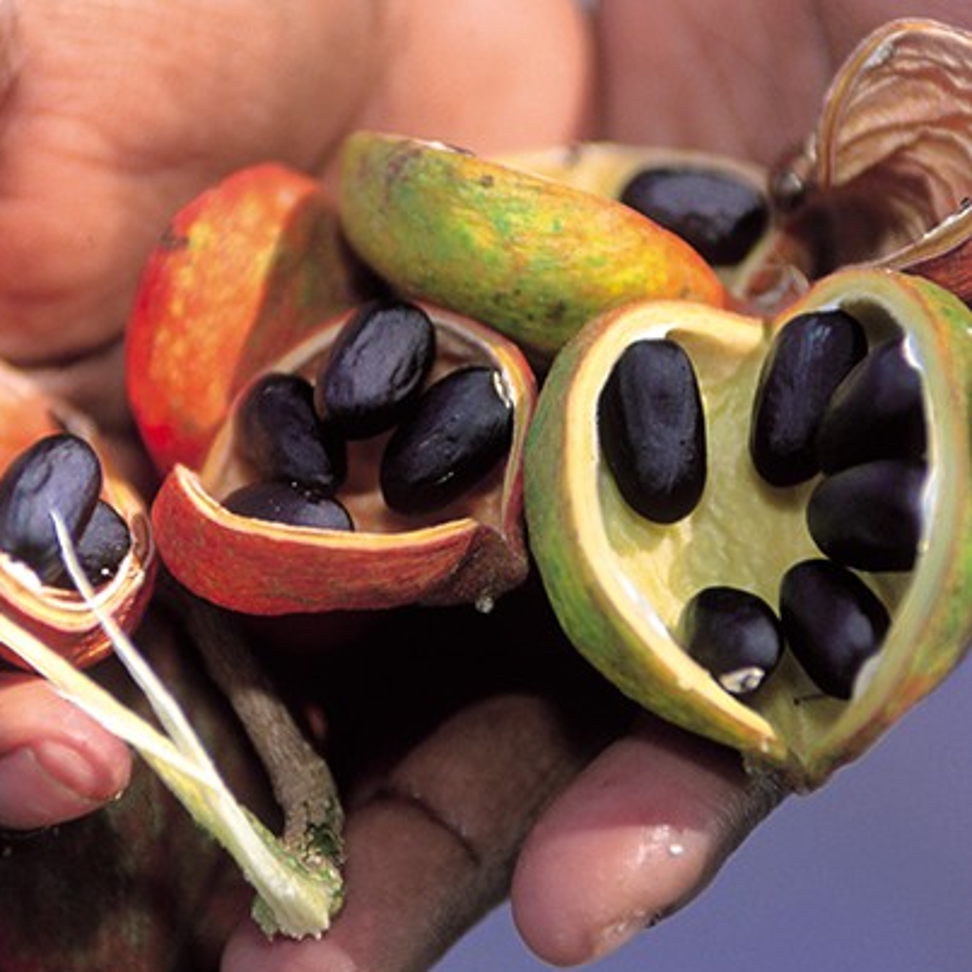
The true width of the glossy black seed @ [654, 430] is 1.1 centimetres.
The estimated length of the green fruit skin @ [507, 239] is 4.2 centimetres.
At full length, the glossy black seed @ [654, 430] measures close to 1.8 centimetres.
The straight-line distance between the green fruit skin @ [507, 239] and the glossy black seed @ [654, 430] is 2.9 centimetres.
